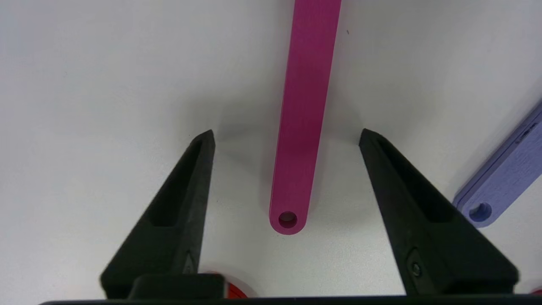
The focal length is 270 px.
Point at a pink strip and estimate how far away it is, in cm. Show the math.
Position in the image: (294, 157)
Opposite edges: (281, 113), (322, 118)
Apparent size = sqrt((322 - 281)^2 + (118 - 113)^2) = 41 px
Real size: about 1.8 cm
Distance from the camera = focal length * real size / apparent size = 270 * 1.8 / 41 = 11.9 cm
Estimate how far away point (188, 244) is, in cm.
7.9
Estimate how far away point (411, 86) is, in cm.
12.2
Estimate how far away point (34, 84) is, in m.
0.13
